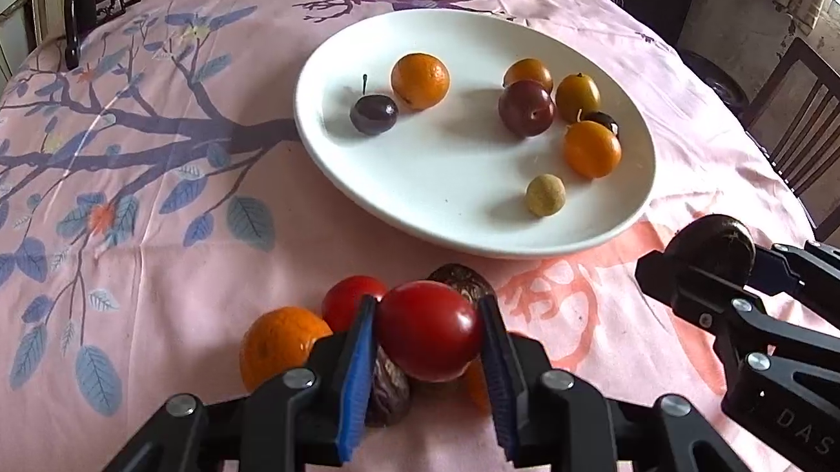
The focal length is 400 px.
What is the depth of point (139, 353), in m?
0.151
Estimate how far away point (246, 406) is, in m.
0.065
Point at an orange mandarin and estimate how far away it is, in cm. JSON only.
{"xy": [279, 351], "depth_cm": 13.7}
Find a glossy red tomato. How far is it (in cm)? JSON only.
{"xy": [430, 331], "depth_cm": 10.3}
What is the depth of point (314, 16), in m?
0.359
